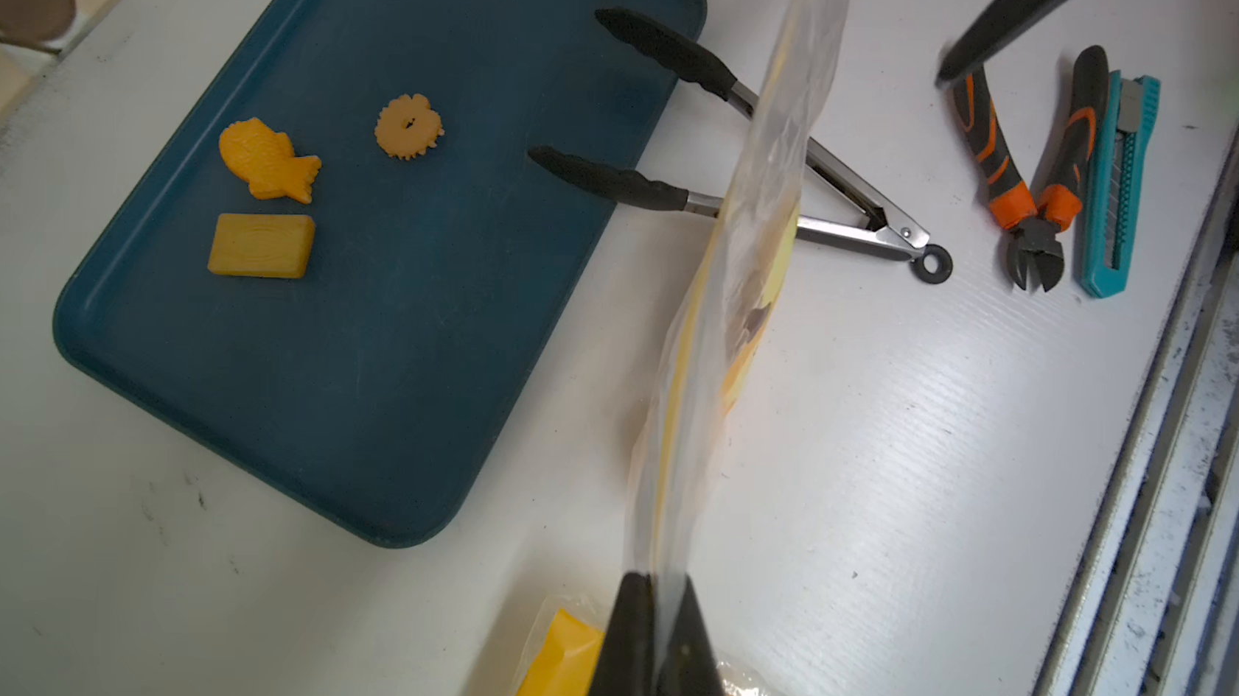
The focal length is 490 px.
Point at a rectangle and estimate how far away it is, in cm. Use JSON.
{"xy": [262, 247], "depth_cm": 29.1}
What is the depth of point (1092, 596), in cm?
25.8
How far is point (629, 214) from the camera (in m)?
0.31
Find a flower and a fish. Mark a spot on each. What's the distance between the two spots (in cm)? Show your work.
Flower: pixel (410, 126), depth: about 31.1 cm
Fish: pixel (267, 159), depth: about 29.9 cm
Difference across the image: about 8.4 cm
Depth difference = 31.1 - 29.9 = 1.2 cm
Total distance = sqrt(difference across the image^2 + depth difference^2) = sqrt(8.4^2 + 1.2^2) = 8.5 cm
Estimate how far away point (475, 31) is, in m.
0.33
